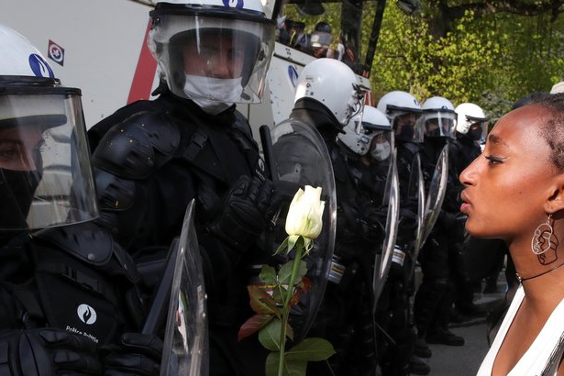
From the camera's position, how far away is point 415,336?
6.48 meters

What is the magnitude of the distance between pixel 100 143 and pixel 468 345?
5.47 meters

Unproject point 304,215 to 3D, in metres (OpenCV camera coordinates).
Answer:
(0.04, 0.05, 1.24)

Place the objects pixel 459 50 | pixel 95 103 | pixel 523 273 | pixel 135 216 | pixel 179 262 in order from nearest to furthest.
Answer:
pixel 179 262, pixel 523 273, pixel 135 216, pixel 95 103, pixel 459 50

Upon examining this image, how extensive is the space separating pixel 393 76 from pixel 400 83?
23 cm

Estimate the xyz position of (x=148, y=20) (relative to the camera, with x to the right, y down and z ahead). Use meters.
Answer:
(-0.78, -0.97, 4.18)

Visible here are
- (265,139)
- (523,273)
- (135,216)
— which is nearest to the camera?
(523,273)

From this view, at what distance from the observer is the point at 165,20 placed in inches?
112

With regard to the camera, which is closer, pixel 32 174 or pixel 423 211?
pixel 32 174

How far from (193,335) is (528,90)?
58.2 feet

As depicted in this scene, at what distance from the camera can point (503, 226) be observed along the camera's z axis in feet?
5.16

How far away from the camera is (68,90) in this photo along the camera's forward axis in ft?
5.50

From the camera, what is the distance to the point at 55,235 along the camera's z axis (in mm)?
1674

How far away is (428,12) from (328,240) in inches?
566

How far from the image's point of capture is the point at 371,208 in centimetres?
454

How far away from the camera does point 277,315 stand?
1269mm

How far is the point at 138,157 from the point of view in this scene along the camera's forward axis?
2266 millimetres

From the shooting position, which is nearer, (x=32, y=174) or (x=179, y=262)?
(x=179, y=262)

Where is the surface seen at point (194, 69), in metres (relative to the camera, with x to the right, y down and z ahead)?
(-0.33, -0.45, 2.72)

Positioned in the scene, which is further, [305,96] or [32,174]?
[305,96]

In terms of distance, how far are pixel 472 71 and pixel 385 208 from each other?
38.7ft

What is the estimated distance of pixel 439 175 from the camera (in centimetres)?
547

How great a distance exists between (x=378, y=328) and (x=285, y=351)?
3516mm
